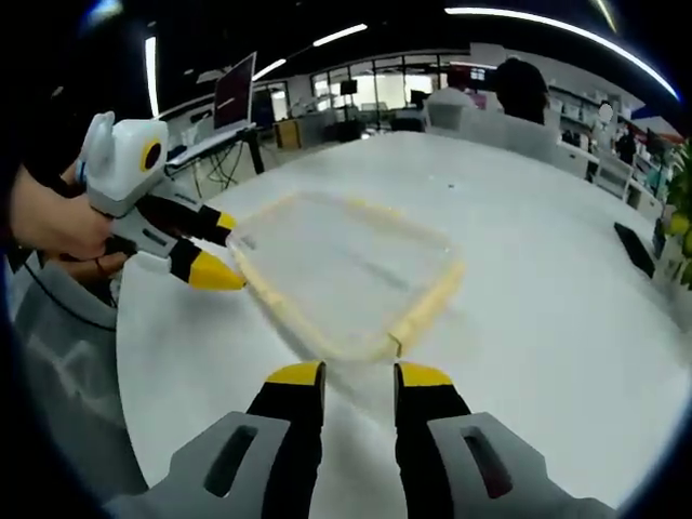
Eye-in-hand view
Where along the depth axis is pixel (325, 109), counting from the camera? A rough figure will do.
The camera is separated from pixel (325, 109) by 4.40 m.

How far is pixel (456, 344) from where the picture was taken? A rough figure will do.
From the viewpoint of this photo, pixel (456, 344) is 0.16 m away.

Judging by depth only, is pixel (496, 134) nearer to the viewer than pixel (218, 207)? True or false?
false

